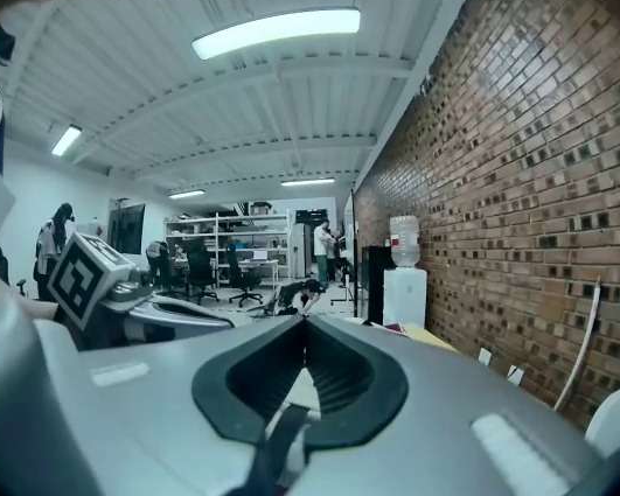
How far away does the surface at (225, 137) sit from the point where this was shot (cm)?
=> Approximately 240.0 cm.
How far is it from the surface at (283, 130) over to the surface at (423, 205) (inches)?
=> ~90.0 in
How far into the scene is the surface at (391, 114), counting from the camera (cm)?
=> Maybe 169.8 cm.
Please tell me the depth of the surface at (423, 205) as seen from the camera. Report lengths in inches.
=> The depth is 56.3 in.
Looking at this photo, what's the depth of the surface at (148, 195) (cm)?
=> It's about 353.8 cm away.
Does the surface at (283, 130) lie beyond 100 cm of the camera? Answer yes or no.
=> yes
